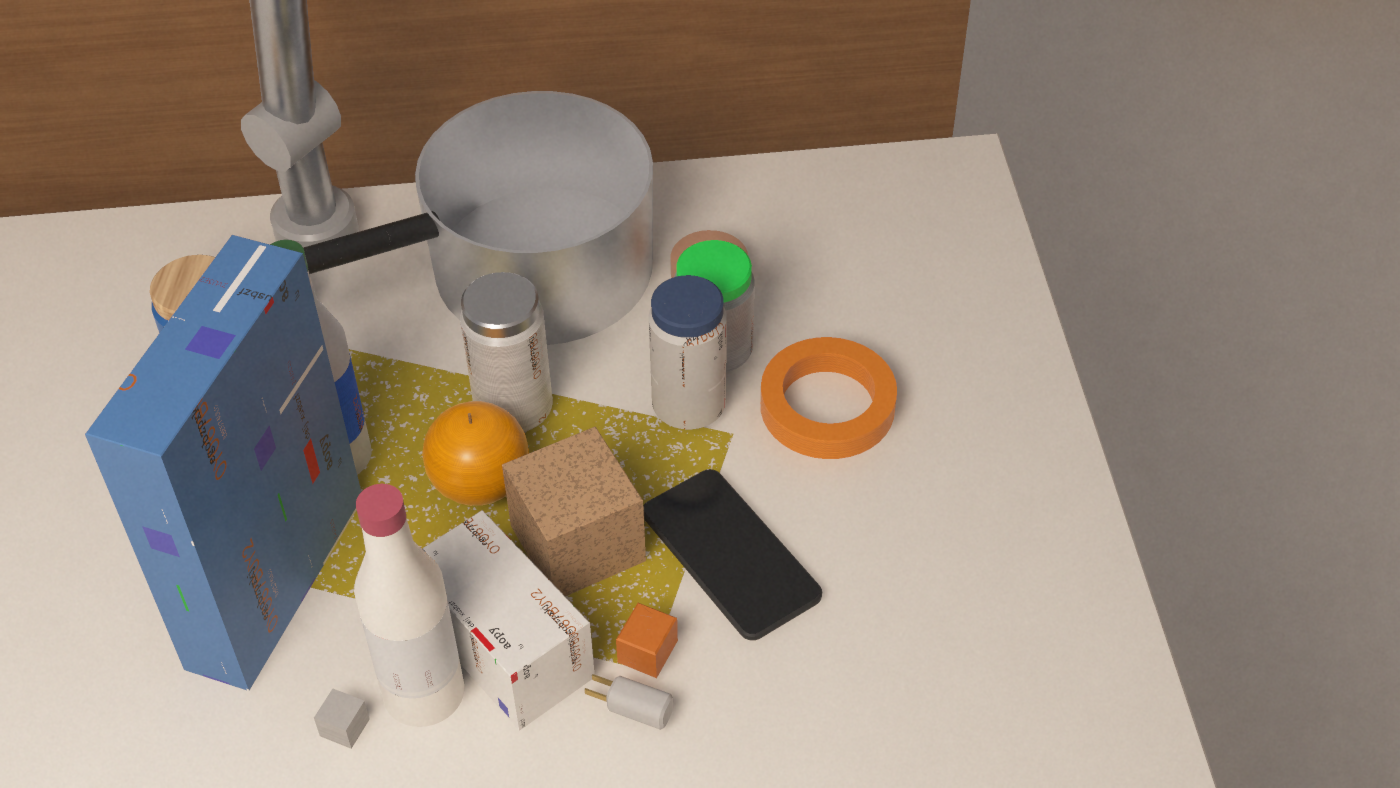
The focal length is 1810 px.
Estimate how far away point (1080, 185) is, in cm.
299.4
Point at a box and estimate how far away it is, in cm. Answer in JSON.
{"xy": [575, 511], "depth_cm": 133.6}
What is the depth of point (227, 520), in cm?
122.6
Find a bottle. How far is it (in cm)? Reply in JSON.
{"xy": [405, 615], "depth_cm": 120.5}
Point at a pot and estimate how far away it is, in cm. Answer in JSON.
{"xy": [530, 201], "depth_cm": 165.9}
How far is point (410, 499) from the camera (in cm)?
144.4
